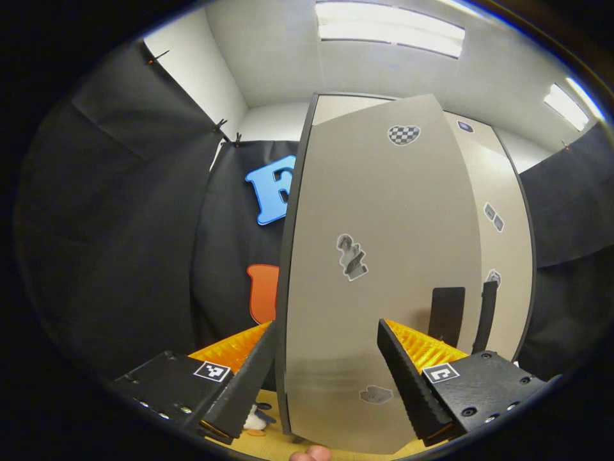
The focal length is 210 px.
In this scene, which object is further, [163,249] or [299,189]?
[163,249]

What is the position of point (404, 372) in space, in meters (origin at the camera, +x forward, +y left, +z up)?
(0.070, -0.045, -0.081)

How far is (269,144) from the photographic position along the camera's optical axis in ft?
3.27

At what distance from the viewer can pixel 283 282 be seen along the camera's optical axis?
293 mm

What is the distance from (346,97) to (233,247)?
720 mm

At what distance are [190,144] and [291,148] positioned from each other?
0.52 metres

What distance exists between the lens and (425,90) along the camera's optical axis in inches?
44.41

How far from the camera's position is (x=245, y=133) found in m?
1.53

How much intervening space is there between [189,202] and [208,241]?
0.20m

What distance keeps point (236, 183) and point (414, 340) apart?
94.4cm

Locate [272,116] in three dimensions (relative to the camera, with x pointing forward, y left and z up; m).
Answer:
(1.534, 0.340, 1.128)

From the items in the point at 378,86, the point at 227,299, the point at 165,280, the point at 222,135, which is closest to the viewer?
the point at 165,280

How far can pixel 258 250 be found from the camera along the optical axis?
2.715ft

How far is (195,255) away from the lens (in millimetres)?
751

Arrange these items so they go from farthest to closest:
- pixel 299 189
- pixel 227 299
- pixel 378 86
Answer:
pixel 378 86 > pixel 227 299 > pixel 299 189

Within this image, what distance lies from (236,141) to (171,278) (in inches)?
32.26

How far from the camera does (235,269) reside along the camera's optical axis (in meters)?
0.77

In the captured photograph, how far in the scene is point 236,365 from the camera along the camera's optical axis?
7.6 cm

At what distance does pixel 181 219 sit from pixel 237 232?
0.25 meters

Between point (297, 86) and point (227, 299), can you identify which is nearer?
point (227, 299)

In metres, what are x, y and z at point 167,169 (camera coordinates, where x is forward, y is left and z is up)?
(0.583, 0.516, 0.246)

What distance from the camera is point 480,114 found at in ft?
3.71

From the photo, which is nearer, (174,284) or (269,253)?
(174,284)
